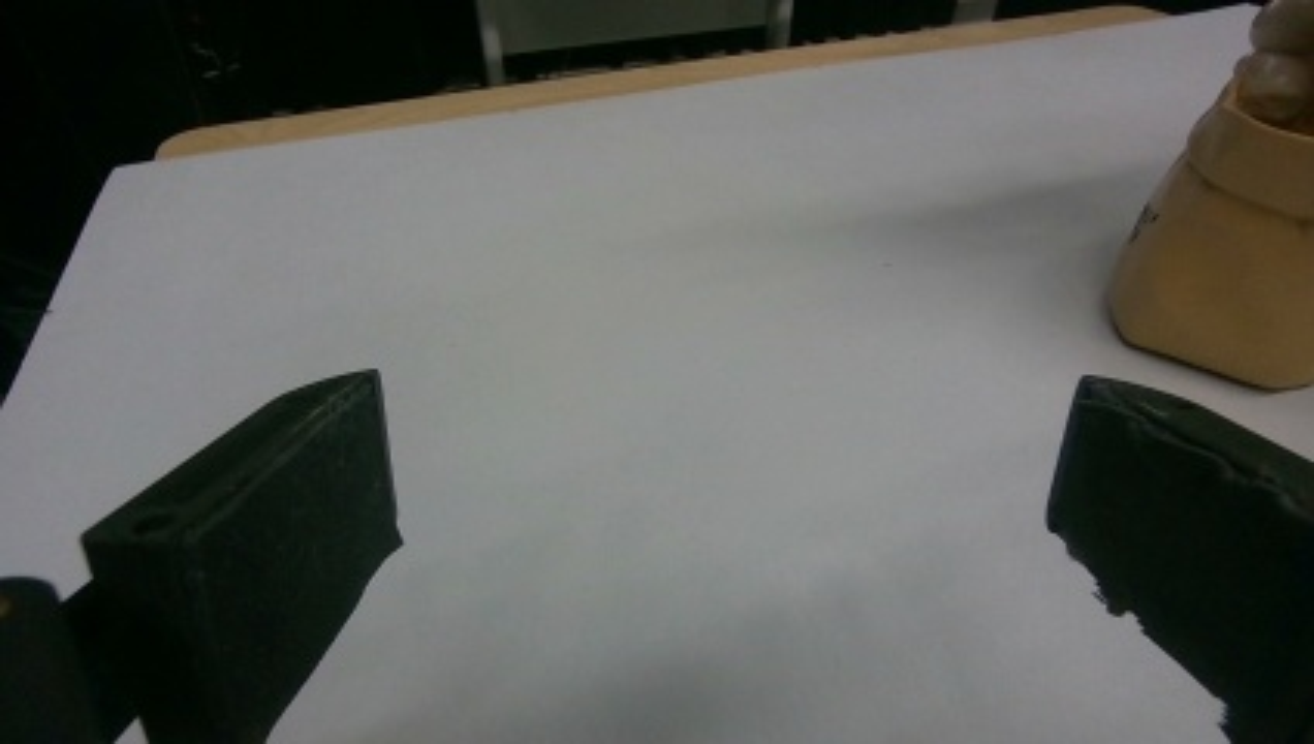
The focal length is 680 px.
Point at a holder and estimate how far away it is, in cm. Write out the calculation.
Position in the image: (1225, 265)
Edge pixels: (1211, 110), (1211, 370)
Size in the image = 370 - 110 = 260 px
True size ≈ 8.0 cm
Distance from the camera = focal length * true size / size in the image = 680 * 8.0 / 260 = 20.9 cm
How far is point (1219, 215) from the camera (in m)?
0.192
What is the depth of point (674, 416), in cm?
20.8
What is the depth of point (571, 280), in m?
0.262
